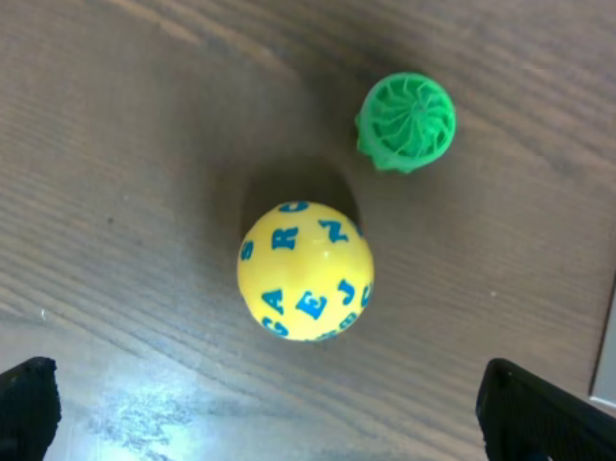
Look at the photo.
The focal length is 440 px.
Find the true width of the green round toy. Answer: 5.3 centimetres
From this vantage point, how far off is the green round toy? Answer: 23.3 centimetres
